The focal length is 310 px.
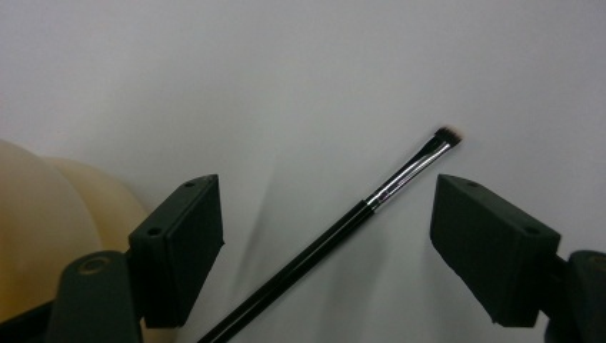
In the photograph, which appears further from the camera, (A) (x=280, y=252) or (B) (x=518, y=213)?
(A) (x=280, y=252)

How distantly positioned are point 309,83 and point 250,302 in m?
0.095

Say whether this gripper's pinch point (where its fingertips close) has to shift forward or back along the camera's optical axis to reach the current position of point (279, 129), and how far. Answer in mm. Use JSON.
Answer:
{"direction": "forward", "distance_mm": 23}

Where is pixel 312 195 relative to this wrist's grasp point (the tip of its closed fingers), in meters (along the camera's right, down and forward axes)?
(-0.006, 0.003, 0.016)

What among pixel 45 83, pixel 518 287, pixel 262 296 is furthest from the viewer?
pixel 45 83

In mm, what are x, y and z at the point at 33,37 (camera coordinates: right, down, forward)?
(-138, -69, 159)

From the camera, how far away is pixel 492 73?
5.15 inches

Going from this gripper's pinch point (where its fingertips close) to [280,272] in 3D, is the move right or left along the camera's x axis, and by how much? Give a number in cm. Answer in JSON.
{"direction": "left", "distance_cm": 1.9}

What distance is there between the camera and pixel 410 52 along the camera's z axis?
0.136 m

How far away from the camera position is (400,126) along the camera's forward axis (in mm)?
130

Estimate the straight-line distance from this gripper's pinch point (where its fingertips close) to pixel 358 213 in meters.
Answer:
0.020

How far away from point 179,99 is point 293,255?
0.288 feet

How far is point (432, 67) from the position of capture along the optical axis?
0.439 feet

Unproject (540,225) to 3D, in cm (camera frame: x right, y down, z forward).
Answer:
(5.1, 1.2, 6.6)

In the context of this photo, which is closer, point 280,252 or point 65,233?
point 65,233

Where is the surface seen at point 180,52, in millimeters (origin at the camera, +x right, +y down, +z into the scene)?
(-58, -57, 148)

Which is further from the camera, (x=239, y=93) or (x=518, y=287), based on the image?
(x=239, y=93)

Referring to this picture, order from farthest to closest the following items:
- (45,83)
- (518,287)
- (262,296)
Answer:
(45,83)
(262,296)
(518,287)

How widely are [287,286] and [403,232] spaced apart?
0.165 ft

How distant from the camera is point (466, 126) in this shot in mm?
127

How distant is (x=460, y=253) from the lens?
84 millimetres

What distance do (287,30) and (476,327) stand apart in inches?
5.74

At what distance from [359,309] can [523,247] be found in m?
0.071

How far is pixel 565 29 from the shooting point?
0.131 meters

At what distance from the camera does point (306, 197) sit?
0.128 m

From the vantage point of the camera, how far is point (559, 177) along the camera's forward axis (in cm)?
12.0

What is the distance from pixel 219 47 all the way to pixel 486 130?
0.407 ft
